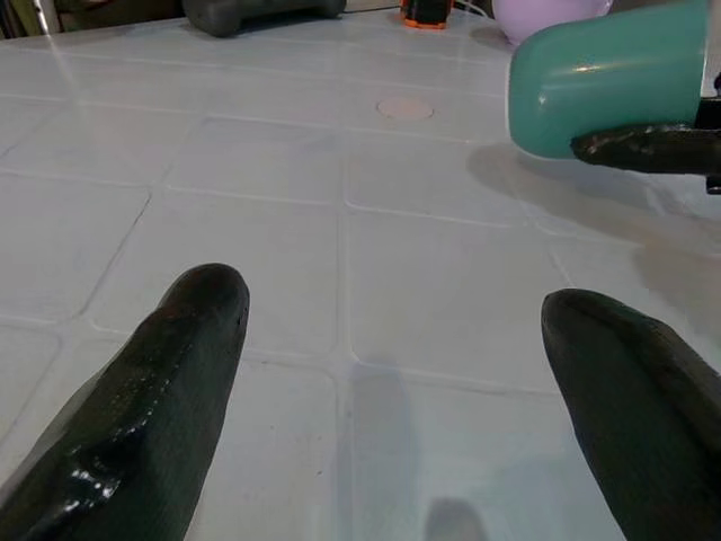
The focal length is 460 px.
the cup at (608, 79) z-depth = 23.8 cm
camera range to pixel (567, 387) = 9.0 cm
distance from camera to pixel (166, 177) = 27.6 cm
